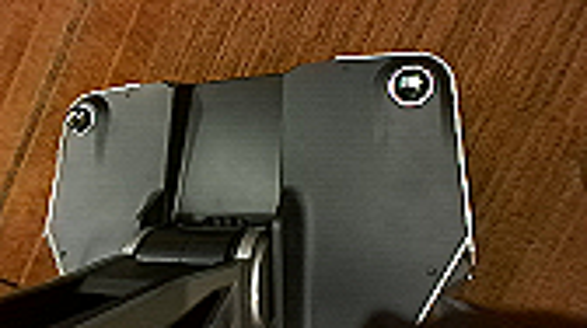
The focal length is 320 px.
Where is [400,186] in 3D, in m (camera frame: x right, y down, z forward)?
(0.132, 0.028, 0.389)

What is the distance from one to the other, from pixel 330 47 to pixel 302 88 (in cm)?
32.2

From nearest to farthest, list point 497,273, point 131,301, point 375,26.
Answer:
1. point 131,301
2. point 497,273
3. point 375,26

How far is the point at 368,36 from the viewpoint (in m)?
0.694

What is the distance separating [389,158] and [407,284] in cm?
15.1

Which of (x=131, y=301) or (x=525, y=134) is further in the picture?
(x=525, y=134)

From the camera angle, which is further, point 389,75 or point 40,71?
point 40,71

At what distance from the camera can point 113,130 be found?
1.738 feet

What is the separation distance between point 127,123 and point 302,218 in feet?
1.116

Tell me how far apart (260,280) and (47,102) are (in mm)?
942

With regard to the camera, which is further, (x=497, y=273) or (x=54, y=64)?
(x=54, y=64)

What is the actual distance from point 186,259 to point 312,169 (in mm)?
187

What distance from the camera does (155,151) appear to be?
50.3 cm

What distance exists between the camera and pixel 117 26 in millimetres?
870

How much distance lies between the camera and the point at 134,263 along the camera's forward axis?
335 millimetres

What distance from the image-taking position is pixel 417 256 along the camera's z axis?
0.370 metres

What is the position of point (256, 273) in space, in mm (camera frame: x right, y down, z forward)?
(-38, 118, 337)

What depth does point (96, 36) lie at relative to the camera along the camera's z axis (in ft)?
2.915

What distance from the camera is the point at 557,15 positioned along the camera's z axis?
60.8cm

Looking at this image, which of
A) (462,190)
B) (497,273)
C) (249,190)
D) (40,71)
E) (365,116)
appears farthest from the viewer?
(40,71)

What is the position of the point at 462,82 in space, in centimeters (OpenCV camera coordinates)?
(34.4, -16.7, 63.8)

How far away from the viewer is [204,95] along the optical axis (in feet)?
1.715

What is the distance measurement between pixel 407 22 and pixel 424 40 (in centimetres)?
5.4
